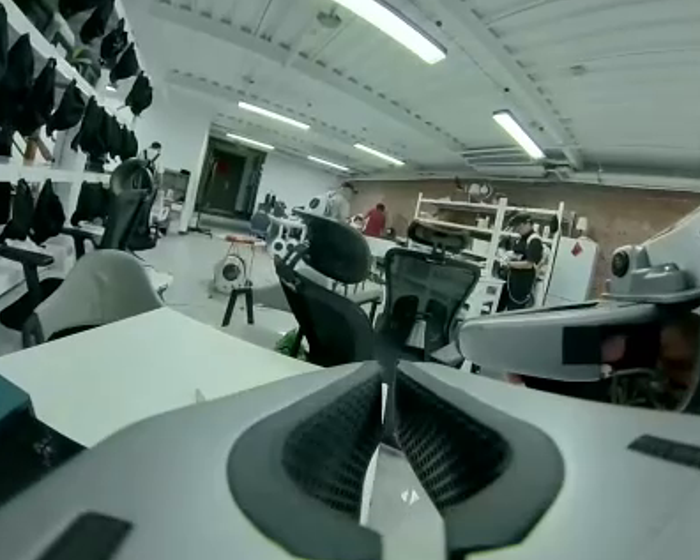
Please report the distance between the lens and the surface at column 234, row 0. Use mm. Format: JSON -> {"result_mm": 1680}
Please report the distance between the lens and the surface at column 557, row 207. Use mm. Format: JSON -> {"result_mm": 3402}
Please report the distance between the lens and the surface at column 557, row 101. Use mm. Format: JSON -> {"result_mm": 1985}
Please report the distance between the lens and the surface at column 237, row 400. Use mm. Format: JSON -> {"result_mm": 83}
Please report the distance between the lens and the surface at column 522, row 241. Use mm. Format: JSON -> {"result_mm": 3355}
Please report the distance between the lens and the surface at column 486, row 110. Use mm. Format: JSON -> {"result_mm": 2717}
